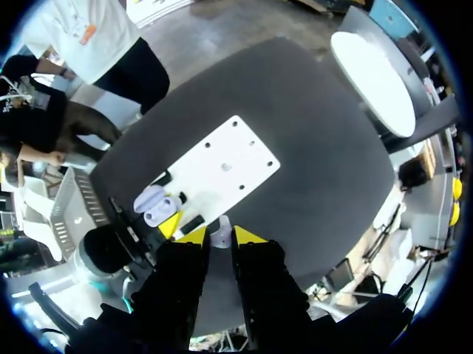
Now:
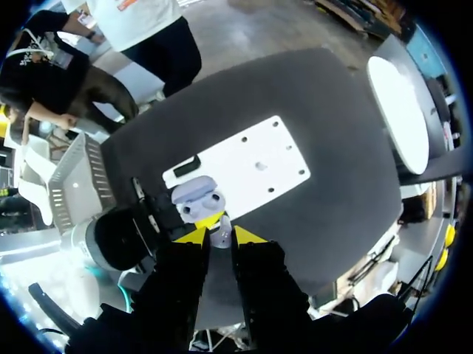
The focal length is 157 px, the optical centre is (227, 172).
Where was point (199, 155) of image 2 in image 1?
[169, 168]
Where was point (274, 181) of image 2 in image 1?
[243, 178]
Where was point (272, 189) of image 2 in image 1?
[242, 186]
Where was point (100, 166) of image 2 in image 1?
[91, 194]
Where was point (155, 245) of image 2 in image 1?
[136, 253]
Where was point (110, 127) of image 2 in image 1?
[96, 156]
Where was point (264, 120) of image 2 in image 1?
[224, 122]
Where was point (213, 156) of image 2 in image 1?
[182, 167]
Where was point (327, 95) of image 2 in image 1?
[286, 82]
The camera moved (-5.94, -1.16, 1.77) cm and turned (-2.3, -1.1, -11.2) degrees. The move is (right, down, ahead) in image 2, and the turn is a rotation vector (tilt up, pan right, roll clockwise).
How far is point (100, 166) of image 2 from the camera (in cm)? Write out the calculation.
Same point in image 1: (91, 194)
Lens distortion: too large to triangulate
Depth ≈ 33.2 cm
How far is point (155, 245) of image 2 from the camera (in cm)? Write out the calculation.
Same point in image 1: (136, 253)
Lens distortion: too large to triangulate
Depth ≈ 16.9 cm
